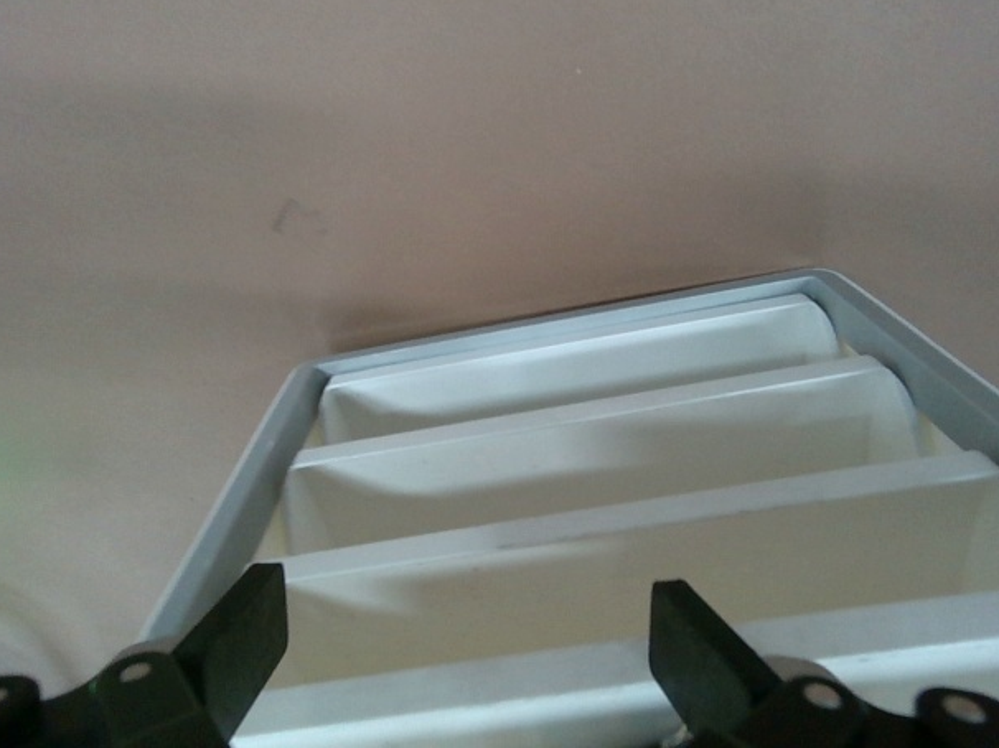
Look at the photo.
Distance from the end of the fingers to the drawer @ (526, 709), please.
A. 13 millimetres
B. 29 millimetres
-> B
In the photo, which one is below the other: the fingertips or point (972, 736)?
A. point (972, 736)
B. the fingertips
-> A
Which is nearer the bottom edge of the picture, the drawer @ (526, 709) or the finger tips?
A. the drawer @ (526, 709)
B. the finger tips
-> A
